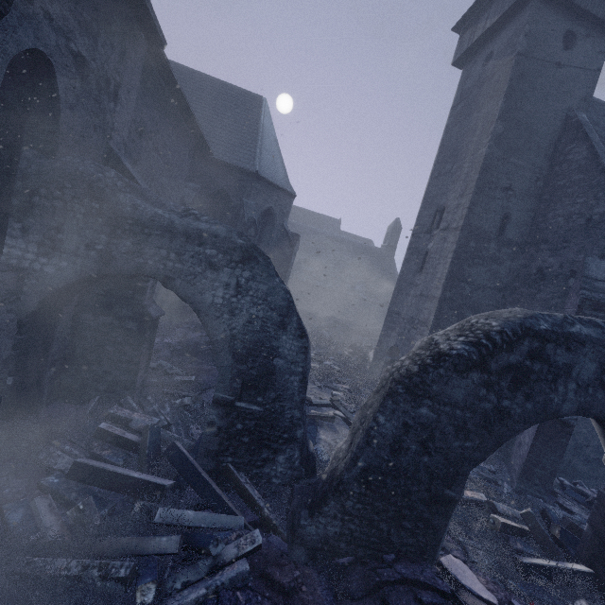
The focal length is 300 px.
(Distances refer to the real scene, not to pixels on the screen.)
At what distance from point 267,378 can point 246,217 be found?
10479 mm

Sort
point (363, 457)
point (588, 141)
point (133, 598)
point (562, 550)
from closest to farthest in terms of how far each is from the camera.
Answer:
point (133, 598) → point (363, 457) → point (562, 550) → point (588, 141)

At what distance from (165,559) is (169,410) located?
11.1 feet

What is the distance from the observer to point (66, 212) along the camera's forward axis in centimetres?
423

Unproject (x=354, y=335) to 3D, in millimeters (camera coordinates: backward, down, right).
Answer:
(-23219, 2503, 4027)

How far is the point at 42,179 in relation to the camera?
13.6ft

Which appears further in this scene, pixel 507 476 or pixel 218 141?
pixel 218 141

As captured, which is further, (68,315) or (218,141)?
(218,141)

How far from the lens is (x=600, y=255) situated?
7.82m

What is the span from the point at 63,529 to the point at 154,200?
435 centimetres

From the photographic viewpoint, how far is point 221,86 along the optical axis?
627 inches

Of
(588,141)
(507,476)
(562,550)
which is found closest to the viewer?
(562,550)

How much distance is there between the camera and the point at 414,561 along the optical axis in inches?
150

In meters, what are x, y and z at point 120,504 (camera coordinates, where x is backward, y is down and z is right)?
(-3.81, 2.54, -2.29)

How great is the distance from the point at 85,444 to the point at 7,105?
480cm

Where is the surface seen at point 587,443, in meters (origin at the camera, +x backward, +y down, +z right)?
(-8.56, 4.00, 8.07)

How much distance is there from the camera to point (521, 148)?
9.73m

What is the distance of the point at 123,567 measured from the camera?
2.93 metres

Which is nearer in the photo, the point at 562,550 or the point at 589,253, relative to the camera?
the point at 562,550

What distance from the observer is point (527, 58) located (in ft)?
30.9

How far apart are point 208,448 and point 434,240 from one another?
33.1 feet

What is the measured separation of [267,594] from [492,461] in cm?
814

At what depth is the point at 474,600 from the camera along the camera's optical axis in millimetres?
4039
